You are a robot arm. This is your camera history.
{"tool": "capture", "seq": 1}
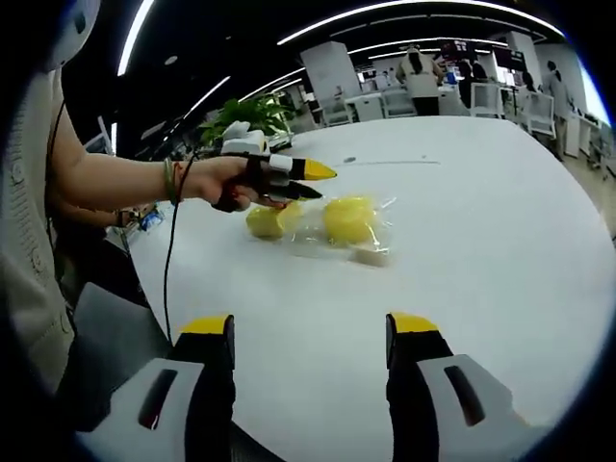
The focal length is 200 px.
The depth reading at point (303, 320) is 216 millimeters.
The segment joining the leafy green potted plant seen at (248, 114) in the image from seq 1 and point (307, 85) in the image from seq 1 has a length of 5402 millimeters.
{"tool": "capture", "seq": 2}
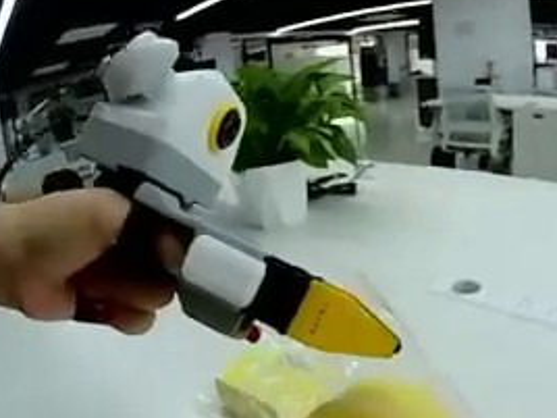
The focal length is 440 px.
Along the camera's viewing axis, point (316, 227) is 858 millimeters out.
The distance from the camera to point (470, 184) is 1005 millimeters.
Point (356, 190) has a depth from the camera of 1072 millimeters.
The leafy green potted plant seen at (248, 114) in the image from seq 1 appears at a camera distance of 696 millimeters.
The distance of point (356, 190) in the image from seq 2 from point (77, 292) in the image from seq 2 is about 910 millimeters.
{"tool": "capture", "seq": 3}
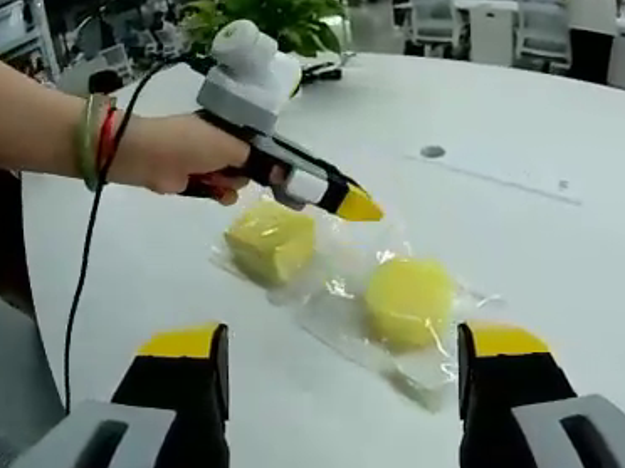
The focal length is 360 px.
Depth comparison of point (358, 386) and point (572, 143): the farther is point (572, 143).
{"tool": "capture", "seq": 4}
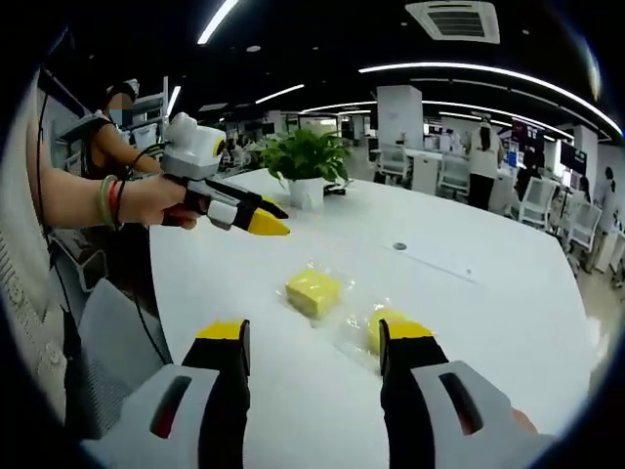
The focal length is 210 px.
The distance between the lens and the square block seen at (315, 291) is 369 millimeters.
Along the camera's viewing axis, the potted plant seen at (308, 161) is 751 millimeters out.
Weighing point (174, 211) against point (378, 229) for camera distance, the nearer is point (174, 211).
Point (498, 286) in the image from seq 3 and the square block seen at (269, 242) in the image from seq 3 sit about 235 millimeters from each other.
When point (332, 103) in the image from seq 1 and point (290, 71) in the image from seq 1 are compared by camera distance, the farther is point (290, 71) in the image from seq 1.
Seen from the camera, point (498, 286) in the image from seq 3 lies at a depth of 314 millimeters.
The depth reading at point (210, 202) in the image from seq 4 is 212 millimeters.
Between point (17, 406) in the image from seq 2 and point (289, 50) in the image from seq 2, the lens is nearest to point (17, 406) in the image from seq 2.
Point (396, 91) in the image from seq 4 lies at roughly 4352 millimeters from the camera.
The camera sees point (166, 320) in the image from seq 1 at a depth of 272 millimeters.
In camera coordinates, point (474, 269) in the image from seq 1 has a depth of 177 millimeters.
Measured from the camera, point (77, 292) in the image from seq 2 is 217 millimeters away.
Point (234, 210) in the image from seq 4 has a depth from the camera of 220 millimeters.
